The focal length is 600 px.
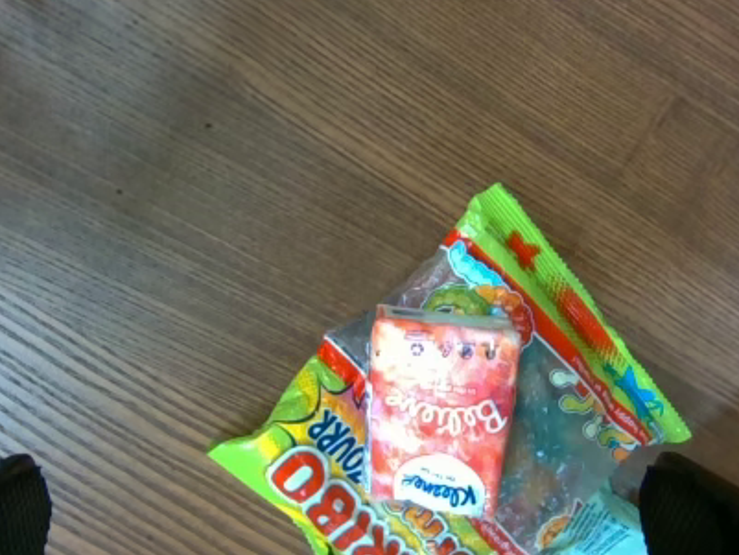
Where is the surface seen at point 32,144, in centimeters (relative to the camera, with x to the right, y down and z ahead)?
(-13.7, -5.4, 23.7)

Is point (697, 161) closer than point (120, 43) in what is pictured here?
No

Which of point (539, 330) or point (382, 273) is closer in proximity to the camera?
point (539, 330)

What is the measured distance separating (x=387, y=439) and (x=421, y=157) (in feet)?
0.382

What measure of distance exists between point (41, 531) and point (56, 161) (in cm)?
18.7

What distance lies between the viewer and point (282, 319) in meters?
0.259

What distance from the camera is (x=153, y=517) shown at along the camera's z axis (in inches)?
10.53

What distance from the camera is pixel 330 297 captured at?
0.260m

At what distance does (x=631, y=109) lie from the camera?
0.262 metres

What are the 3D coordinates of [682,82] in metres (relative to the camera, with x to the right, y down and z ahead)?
(0.136, -0.085, 0.263)

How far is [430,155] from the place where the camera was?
255 millimetres

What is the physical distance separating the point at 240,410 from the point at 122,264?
0.265 ft

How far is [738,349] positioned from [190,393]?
0.253 m

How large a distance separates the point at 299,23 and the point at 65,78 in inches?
3.81

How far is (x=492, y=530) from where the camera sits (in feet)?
0.821

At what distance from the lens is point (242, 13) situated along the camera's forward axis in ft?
0.783

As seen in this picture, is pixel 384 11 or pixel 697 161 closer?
pixel 384 11

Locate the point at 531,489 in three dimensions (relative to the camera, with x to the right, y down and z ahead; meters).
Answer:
(0.066, 0.087, 0.248)

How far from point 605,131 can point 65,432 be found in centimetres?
27.0

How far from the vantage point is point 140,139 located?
0.792 ft

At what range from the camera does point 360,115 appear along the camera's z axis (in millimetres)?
250
